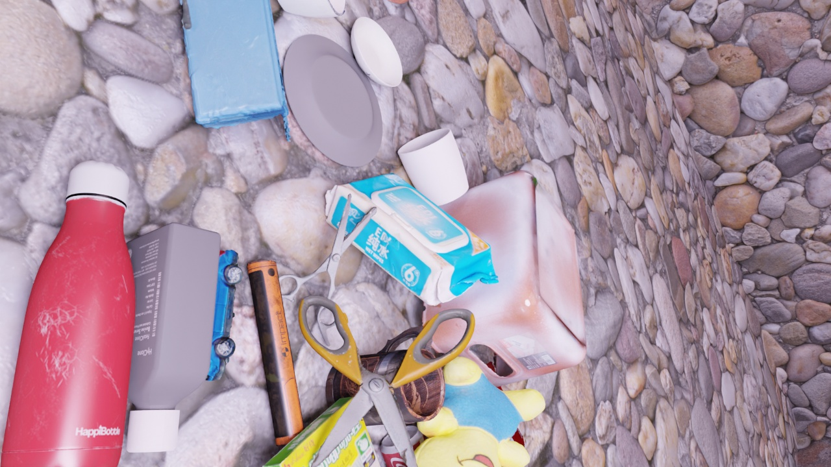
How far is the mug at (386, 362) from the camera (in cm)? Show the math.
Edges: (325, 384), (444, 384)
True size across the line of sight ≈ 13.2 cm
Size in the image = 444 - 325 = 119 px
Focal length ≈ 600 px
Depth = focal length × true size / size in the image = 600 × 13.2 / 119 = 66.6 cm
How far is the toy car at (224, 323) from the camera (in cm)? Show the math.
Edges: (232, 250), (218, 379)
True size across the line of sight ≈ 11.8 cm
Size in the image = √((232 - 218)² + (379 - 250)²) = 130 px
Depth = focal length × true size / size in the image = 600 × 11.8 / 130 = 54.5 cm
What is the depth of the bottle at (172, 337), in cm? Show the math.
Edges: (173, 222), (172, 450)
True size across the line of sight ≈ 18.5 cm
Size in the image = √((173 - 172)² + (450 - 222)²) = 228 px
Depth = focal length × true size / size in the image = 600 × 18.5 / 228 = 48.7 cm
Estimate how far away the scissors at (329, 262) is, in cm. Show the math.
Edges: (375, 207), (325, 340)
True size across the line of sight ≈ 15.7 cm
Size in the image = √((375 - 325)² + (340 - 207)²) = 142 px
Depth = focal length × true size / size in the image = 600 × 15.7 / 142 = 66.3 cm
